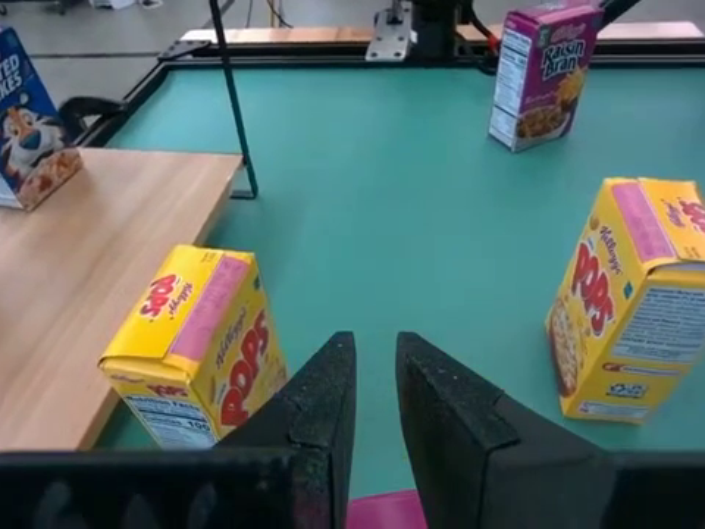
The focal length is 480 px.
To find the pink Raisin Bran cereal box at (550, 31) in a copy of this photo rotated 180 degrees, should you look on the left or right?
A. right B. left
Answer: B
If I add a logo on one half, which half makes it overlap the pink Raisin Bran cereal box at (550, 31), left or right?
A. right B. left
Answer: A
